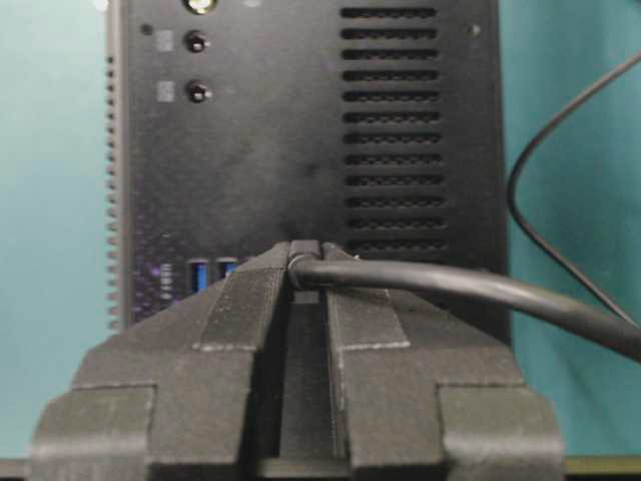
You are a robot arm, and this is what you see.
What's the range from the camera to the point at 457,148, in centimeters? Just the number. 19.3
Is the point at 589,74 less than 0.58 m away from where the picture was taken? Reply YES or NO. YES
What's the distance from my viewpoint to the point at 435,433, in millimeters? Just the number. 78
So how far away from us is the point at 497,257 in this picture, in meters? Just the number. 0.194
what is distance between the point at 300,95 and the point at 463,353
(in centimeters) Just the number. 12.1
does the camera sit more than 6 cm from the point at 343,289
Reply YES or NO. YES
